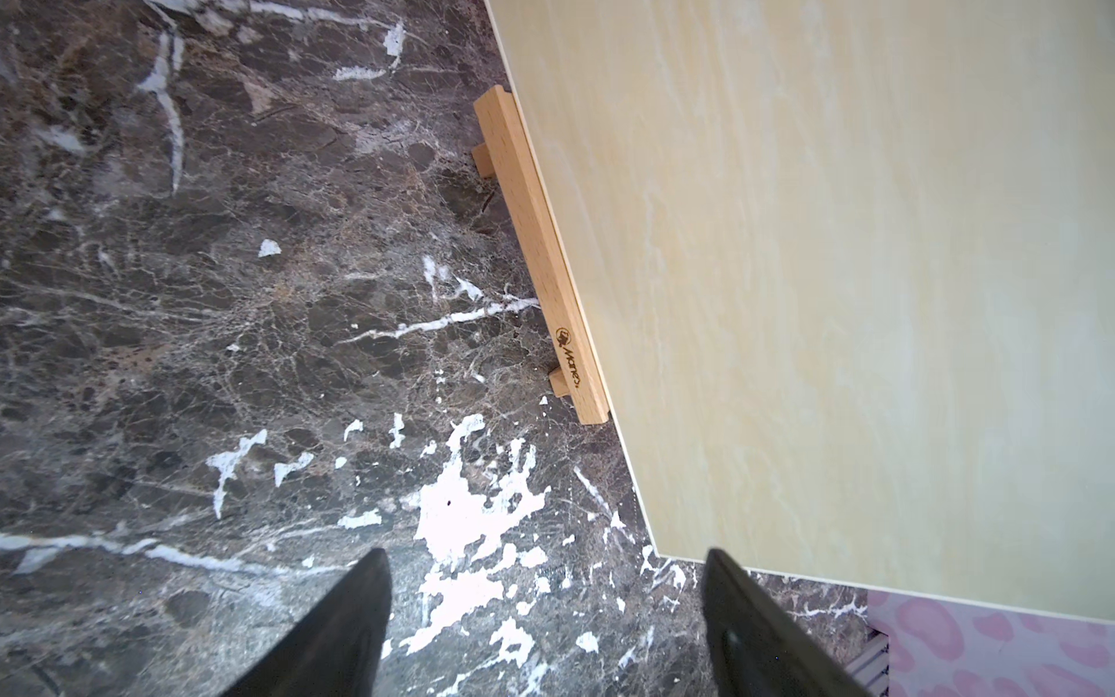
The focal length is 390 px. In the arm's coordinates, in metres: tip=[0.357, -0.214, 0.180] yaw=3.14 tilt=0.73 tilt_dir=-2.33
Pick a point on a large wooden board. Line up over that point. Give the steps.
Large wooden board: at (830, 180)
Where the gripper would land: (399, 445)
Error right in the picture ≈ 0.124 m
Error up in the picture ≈ 0.112 m
Picture right, in the arm's axes = (cos(yaw), sin(yaw)) = (cos(3.14), sin(3.14)) = (-1.000, 0.002)
Picture up, in the arm's axes = (-sin(yaw), cos(yaw)) = (-0.002, -1.000)
Move = error right * picture right + error up * picture up = 0.124 * (-1.000, 0.002) + 0.112 * (-0.002, -1.000) = (-0.124, -0.112) m
Target = tip + move = (0.357, -0.214) + (-0.124, -0.112) = (0.233, -0.326) m
Length of the move = sqrt((-0.124)^2 + (-0.112)^2) = 0.167 m
Lined up already (within 0.02 m)? 0.167 >= 0.02, so no
